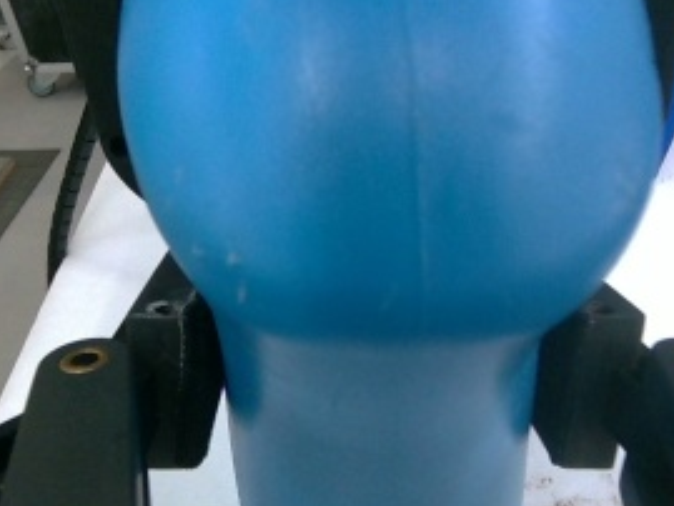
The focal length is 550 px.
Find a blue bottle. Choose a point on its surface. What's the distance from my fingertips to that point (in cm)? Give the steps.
Where the fingertips would meet: pixel (350, 264), depth ≈ 11.2 cm
Blue bottle: pixel (392, 86), depth ≈ 4.7 cm
Ahead = object depth − fingertip depth = 4.7 − 11.2 = -6.5 cm
Right of the fingertips ≈ -0.2 cm
Down from the fingertips ≈ -1.9 cm
Straight-line distance = √(ahead² + right² + down²) = √((-6.5)² + (-0.2)² + (-1.9)²) = 6.8 cm
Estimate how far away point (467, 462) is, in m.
0.075
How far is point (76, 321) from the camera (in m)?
0.288
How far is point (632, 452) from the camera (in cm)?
6.9
